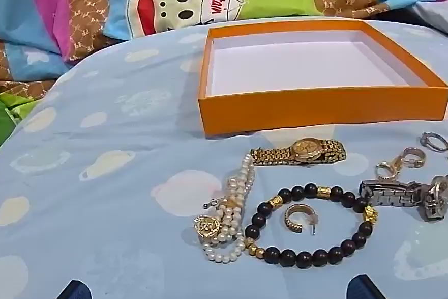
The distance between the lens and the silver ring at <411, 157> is 7.3 inches.
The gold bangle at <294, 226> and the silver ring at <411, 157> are 4.2 inches apart.
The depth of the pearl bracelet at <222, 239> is 6.2 inches.
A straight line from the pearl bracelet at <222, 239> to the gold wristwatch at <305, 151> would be 3.4 inches long.
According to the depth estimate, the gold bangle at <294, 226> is 6.3 inches from the camera.
